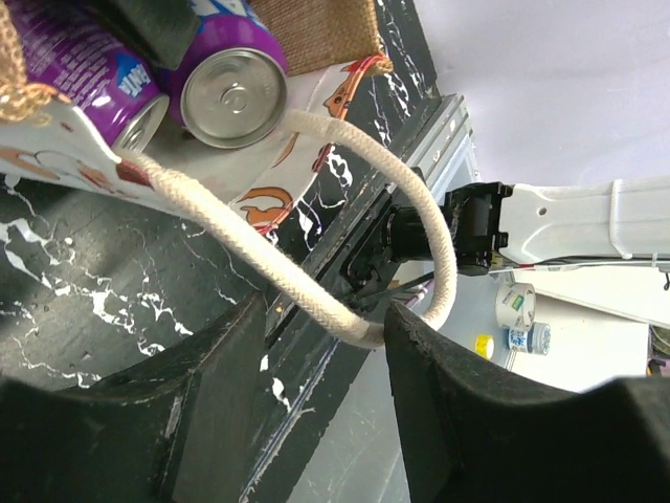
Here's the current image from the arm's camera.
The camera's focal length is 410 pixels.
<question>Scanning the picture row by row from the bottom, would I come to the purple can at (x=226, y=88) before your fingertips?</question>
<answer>nope</answer>
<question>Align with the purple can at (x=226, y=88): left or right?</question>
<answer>left</answer>
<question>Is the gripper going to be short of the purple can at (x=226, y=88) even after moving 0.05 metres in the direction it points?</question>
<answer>yep</answer>
